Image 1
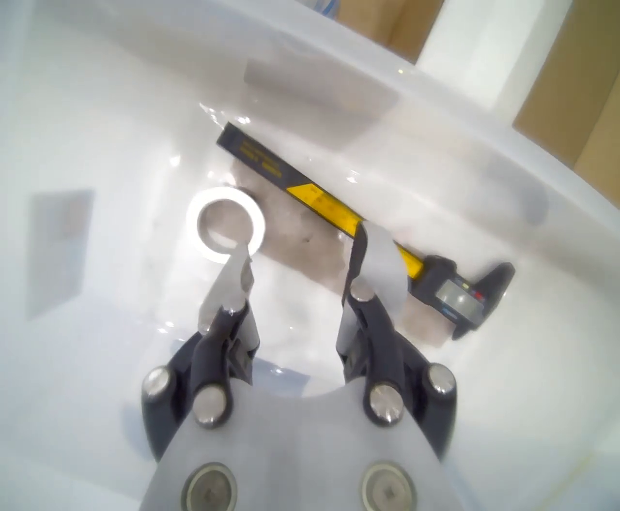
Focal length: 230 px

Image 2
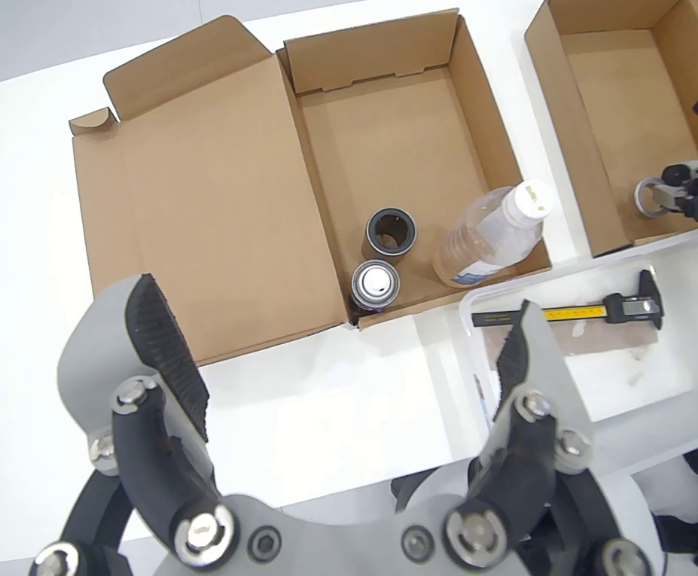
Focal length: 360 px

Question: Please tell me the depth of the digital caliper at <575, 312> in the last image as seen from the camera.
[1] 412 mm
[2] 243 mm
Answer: [1]

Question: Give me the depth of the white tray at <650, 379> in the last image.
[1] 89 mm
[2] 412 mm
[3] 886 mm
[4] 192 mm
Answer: [2]

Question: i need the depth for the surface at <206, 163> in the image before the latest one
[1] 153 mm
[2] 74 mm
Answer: [1]

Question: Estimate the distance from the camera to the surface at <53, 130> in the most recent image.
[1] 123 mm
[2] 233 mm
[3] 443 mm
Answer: [3]

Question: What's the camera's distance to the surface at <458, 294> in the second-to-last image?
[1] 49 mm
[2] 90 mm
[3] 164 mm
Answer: [3]

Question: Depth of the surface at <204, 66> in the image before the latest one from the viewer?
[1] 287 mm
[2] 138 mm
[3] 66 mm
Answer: [2]

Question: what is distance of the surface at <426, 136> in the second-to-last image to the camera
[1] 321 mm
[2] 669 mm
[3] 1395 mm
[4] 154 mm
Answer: [4]

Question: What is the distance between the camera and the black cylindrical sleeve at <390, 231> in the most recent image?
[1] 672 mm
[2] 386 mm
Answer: [2]

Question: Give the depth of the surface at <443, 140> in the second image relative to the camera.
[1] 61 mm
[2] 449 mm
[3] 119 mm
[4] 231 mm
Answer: [2]

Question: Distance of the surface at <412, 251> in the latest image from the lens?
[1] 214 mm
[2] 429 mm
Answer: [2]

